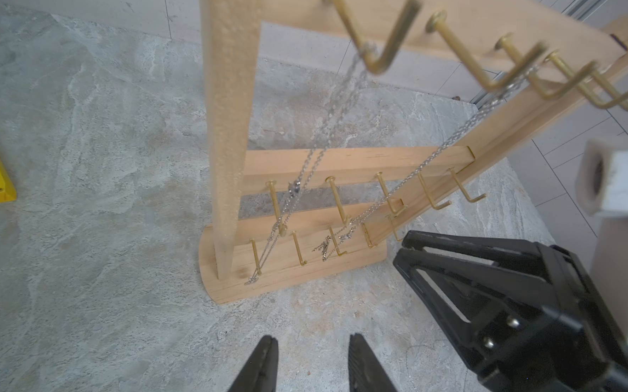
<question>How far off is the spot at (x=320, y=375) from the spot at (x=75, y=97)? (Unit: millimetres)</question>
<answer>419 mm.</answer>
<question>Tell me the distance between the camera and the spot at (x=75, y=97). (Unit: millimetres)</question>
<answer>293 mm.</answer>
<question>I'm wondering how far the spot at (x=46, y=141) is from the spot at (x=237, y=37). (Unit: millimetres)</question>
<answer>336 mm.</answer>
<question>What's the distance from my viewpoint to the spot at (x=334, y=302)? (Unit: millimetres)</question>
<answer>286 mm.</answer>
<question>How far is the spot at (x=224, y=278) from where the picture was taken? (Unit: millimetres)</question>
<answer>241 mm.</answer>
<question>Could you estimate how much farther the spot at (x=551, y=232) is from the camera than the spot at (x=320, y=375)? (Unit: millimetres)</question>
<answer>307 mm.</answer>
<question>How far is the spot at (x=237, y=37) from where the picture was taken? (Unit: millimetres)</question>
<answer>63 mm.</answer>
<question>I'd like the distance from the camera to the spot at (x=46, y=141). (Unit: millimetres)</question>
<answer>260 mm.</answer>
